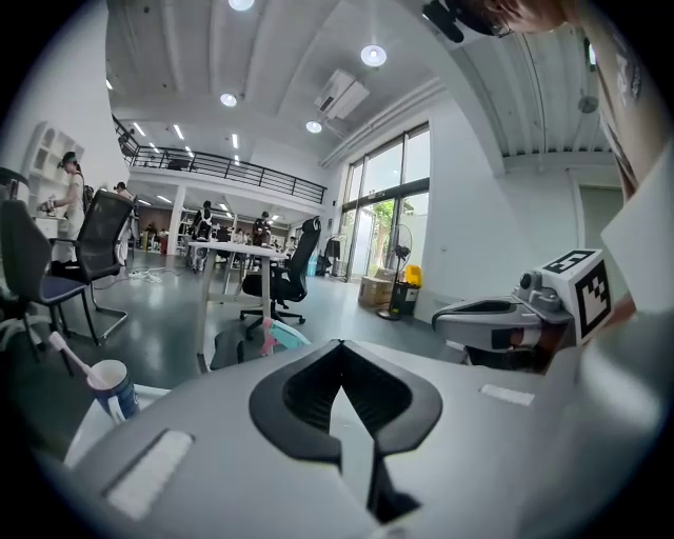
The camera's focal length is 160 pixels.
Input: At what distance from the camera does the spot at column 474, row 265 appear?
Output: 190.6 cm, roughly.
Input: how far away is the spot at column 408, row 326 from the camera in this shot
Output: About 203.5 cm.
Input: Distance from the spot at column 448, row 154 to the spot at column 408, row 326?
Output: Just about 306.0 cm.
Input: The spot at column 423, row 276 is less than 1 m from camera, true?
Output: No.
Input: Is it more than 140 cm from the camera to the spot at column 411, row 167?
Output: Yes.
